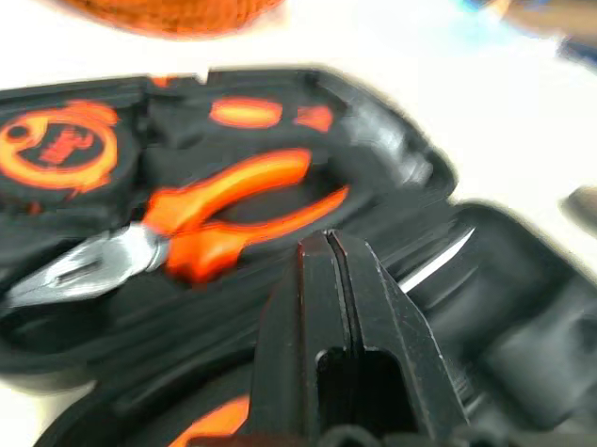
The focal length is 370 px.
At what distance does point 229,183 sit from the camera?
153mm

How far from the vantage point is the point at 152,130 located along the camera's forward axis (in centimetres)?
16.8

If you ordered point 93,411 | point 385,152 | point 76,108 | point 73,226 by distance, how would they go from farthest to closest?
point 385,152 > point 76,108 > point 73,226 > point 93,411

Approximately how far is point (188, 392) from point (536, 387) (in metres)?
0.125

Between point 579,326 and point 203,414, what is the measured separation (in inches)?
6.46

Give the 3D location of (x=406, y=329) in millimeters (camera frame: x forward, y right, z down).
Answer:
(63, 18, 18)

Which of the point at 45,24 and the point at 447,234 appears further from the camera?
the point at 45,24

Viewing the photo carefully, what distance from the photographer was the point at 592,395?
0.459 feet

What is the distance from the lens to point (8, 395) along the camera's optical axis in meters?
0.108

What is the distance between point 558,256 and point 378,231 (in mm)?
109

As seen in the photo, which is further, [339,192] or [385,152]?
[385,152]

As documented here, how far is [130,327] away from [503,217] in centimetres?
18.9

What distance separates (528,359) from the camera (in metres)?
0.145

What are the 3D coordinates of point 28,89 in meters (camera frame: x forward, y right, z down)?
(0.153, -0.113, -0.056)

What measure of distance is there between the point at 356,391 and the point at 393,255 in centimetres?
10.1

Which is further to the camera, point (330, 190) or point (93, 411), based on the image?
point (330, 190)

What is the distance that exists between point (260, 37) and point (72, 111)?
0.691 feet

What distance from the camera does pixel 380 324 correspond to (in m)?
0.062

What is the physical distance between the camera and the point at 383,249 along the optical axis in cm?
15.6

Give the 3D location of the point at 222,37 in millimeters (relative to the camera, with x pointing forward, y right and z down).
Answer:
(297, -61, -151)

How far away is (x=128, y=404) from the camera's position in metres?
0.097

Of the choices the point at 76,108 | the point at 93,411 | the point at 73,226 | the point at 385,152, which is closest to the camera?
the point at 93,411

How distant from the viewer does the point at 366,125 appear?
22.3cm
